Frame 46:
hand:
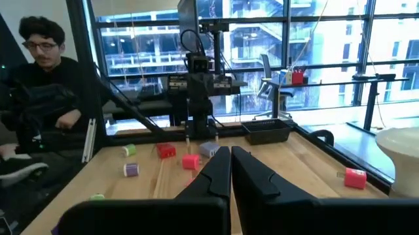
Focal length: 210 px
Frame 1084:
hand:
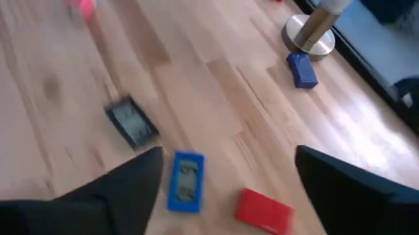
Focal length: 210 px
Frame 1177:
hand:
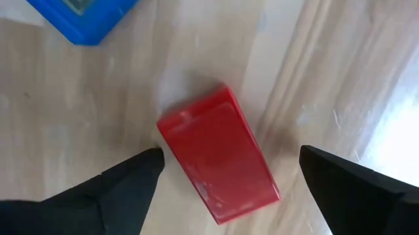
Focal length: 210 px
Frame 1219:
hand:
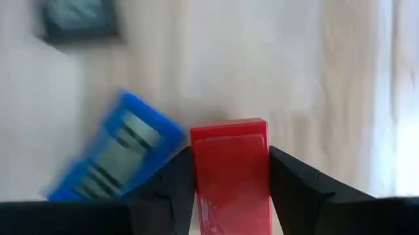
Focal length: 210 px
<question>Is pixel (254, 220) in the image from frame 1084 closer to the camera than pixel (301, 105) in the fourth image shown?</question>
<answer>no</answer>
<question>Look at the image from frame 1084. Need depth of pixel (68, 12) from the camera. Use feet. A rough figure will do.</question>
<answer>1</answer>
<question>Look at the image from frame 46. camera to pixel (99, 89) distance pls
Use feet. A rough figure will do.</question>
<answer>2</answer>
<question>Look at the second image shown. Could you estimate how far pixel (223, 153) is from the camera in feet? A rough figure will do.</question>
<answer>1</answer>
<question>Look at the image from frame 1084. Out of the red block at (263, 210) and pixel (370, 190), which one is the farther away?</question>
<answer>red block at (263, 210)</answer>
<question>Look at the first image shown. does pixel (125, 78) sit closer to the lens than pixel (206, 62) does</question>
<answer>no</answer>
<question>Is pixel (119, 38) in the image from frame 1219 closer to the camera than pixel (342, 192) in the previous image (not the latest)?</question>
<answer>no</answer>
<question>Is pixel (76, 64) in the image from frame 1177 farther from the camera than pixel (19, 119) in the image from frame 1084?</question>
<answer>no</answer>
